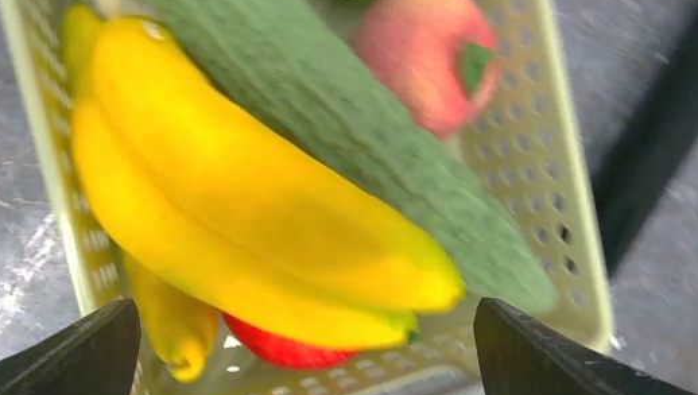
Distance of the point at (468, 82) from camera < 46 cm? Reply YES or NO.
YES
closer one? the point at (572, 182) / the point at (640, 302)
point at (572, 182)
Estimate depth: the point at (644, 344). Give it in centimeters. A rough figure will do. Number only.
37
